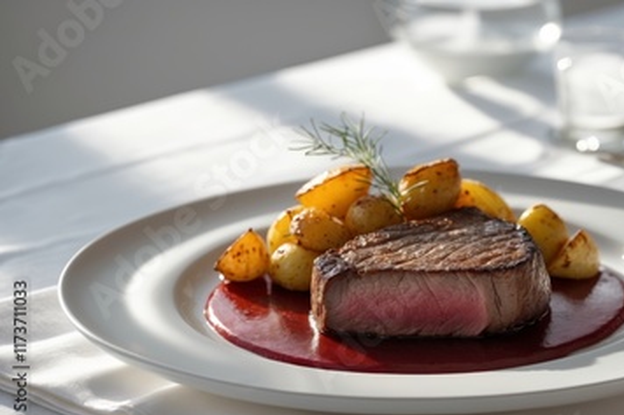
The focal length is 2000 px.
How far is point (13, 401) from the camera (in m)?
0.779
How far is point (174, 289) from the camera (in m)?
0.854
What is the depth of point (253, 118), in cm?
114.3
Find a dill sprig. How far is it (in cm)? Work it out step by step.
Pixel: (353, 149)
Opposite edges: (311, 121), (402, 193)
Apparent size = √((402 − 311)² + (193 − 121)²) = 116 px
Actual size ≈ 5.5 cm
Distance = focal length × actual size / apparent size = 2000 × 5.5 / 116 = 94.8 cm
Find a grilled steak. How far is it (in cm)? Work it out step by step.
Pixel: (432, 279)
Opposite edges: (311, 289), (546, 270)
Apparent size = √((546 − 311)² + (289 − 270)²) = 236 px
Actual size ≈ 9.4 cm
Distance = focal length × actual size / apparent size = 2000 × 9.4 / 236 = 79.7 cm
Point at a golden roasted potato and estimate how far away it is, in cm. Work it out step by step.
Pixel: (335, 189)
Opposite edges: (300, 202), (370, 175)
Apparent size = √((370 − 300)² + (202 − 175)²) = 75 px
Actual size ≈ 3.2 cm
Distance = focal length × actual size / apparent size = 2000 × 3.2 / 75 = 85.3 cm
